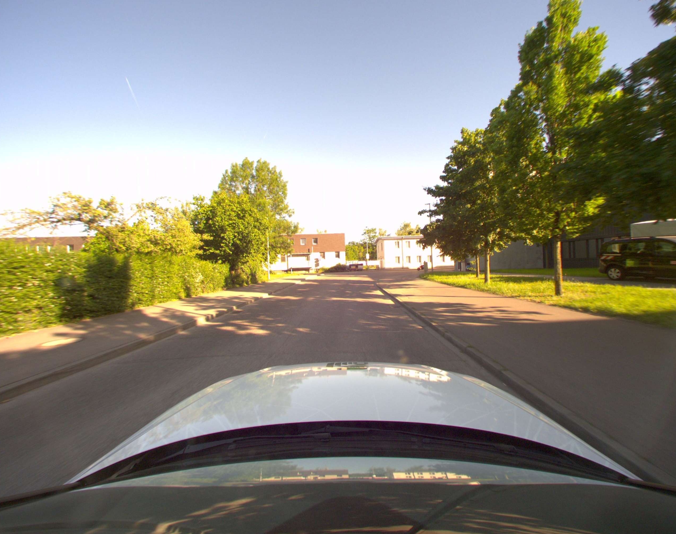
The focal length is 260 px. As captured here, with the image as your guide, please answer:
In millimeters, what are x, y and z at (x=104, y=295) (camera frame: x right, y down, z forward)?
(-7769, 925, 8745)

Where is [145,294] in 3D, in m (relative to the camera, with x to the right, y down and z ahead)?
(-7.67, 1.08, 10.43)

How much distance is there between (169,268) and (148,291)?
145 centimetres

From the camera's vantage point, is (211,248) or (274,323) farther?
(211,248)

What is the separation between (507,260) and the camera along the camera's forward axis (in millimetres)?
25958

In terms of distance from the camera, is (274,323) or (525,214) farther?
(525,214)

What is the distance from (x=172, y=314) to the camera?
8.61 metres

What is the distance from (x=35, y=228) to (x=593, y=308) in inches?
592

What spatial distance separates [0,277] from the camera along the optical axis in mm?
6075

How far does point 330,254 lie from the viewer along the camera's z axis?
50.6 m

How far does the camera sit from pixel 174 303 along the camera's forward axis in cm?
1116

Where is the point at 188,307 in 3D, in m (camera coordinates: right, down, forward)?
(-5.80, 1.55, 10.09)

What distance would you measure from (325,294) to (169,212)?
8.13 metres

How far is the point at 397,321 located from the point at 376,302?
10.7ft

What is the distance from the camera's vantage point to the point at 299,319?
7370mm

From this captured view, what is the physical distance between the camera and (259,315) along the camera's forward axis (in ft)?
27.9

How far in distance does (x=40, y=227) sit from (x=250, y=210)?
475 inches

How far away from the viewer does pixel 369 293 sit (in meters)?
13.1

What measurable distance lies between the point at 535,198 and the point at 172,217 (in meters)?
14.6

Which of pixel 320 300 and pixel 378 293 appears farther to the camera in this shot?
pixel 378 293

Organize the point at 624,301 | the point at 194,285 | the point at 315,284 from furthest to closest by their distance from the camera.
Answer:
the point at 315,284, the point at 194,285, the point at 624,301

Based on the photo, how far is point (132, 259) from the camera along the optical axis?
968 centimetres

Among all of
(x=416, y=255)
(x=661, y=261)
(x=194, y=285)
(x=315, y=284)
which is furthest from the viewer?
(x=416, y=255)
